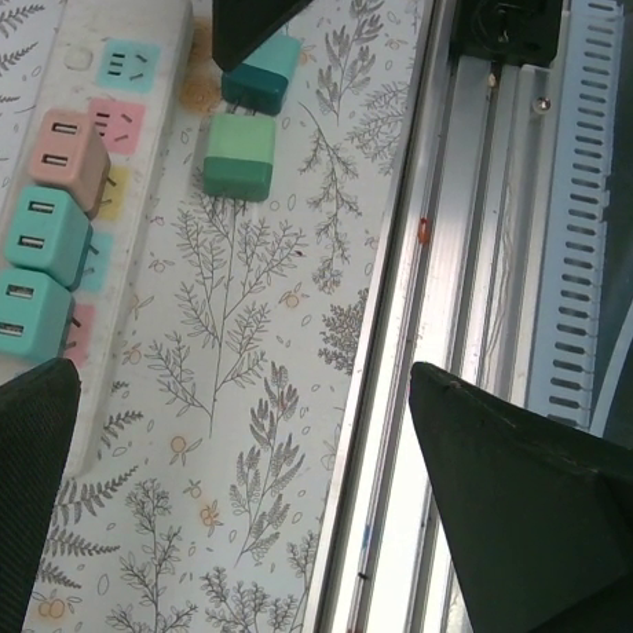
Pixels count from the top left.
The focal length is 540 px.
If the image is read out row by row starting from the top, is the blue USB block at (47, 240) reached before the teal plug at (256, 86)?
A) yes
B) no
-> B
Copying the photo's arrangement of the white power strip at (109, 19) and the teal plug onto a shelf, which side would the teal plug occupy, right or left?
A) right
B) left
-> A
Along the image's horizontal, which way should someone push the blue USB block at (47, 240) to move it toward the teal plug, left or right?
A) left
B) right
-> B
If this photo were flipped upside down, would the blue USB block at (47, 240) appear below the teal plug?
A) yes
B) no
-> B
